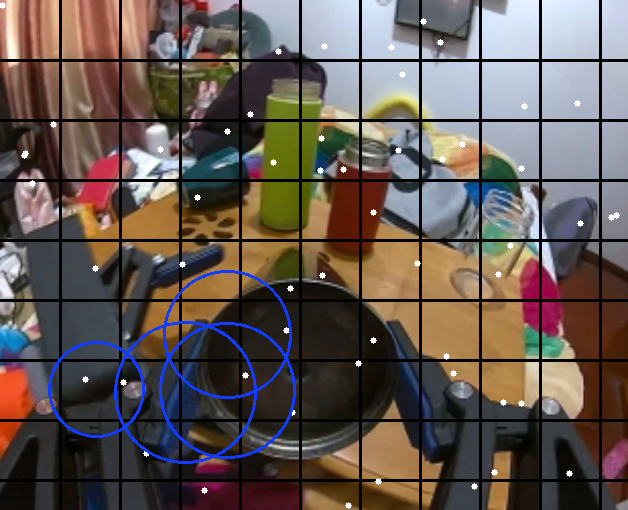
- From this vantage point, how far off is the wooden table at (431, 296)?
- about 13.3 inches
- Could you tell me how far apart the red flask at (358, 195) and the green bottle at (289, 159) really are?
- about 3.5 inches
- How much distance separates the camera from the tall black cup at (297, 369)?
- about 4.5 inches
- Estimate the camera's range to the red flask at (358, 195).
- about 13.3 inches
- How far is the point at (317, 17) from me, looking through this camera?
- about 59.5 inches
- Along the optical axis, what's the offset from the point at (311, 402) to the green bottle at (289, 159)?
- about 9.5 inches
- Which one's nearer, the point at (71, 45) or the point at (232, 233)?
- the point at (232, 233)
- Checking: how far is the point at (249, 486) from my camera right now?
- about 8.0 inches
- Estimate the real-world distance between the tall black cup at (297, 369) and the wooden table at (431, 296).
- about 10.4 inches
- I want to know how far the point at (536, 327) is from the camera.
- about 18.2 inches
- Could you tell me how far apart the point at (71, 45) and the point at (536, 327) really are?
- about 87.2 inches
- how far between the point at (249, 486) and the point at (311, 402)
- about 6.7 inches
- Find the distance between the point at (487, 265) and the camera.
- about 12.6 inches
